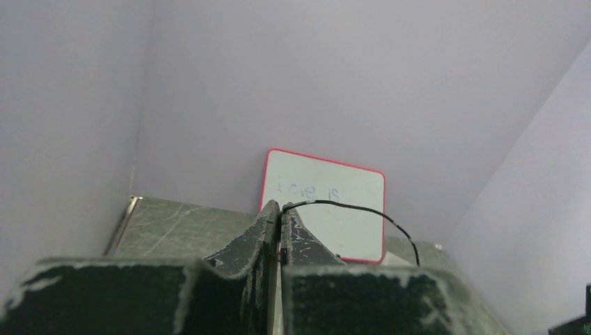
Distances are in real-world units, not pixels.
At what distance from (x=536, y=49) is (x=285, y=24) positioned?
0.768m

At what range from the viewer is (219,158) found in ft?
2.942

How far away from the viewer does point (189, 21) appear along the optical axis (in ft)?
2.337

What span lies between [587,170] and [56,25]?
1.211 metres

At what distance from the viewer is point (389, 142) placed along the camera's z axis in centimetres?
97.7

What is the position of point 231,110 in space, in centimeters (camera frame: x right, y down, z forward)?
(-17.5, -16.4, 83.8)

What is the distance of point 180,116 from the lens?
2.687ft

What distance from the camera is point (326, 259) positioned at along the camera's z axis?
79 mm

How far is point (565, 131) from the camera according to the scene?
3.013 feet

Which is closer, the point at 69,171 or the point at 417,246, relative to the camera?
the point at 69,171

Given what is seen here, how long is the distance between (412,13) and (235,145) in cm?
60.0

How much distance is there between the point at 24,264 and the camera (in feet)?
1.055

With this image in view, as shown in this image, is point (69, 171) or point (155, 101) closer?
point (69, 171)

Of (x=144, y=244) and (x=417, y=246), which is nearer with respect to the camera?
(x=144, y=244)

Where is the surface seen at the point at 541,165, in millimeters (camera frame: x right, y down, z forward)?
(798, -12, 963)

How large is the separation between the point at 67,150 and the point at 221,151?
20.55 inches

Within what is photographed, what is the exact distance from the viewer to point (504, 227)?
103.2 centimetres
